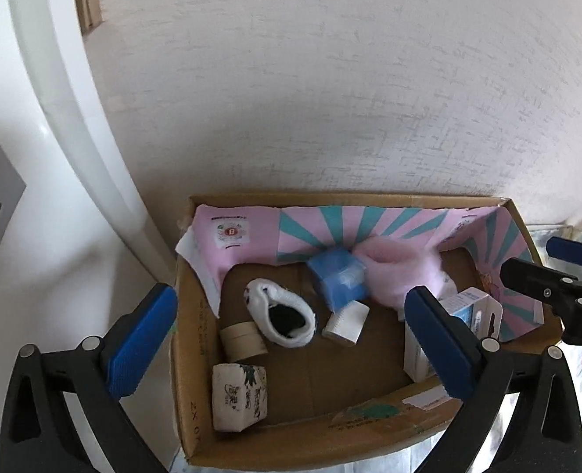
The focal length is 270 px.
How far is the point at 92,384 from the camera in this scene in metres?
0.049

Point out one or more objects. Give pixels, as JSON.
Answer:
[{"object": "cardboard box", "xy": [186, 337]}]

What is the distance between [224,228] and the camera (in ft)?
0.614

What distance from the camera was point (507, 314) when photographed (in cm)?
19.5

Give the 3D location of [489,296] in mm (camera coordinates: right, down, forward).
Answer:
(168, 53, 180)

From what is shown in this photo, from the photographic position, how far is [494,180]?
0.178 m

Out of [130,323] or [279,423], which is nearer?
[130,323]

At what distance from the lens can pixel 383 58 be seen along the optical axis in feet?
0.364

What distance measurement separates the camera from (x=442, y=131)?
0.146 m

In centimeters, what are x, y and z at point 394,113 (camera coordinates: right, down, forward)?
(6.1, -7.1, 13.8)

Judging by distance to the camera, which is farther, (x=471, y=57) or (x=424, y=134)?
(x=424, y=134)

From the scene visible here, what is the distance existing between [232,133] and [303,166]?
5.0 cm

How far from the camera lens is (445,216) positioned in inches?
8.10

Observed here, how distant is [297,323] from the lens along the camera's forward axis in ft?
0.584

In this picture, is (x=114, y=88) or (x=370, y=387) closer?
(x=114, y=88)

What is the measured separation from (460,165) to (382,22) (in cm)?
12.1

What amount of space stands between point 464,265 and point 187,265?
268 millimetres

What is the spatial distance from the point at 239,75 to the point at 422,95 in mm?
103
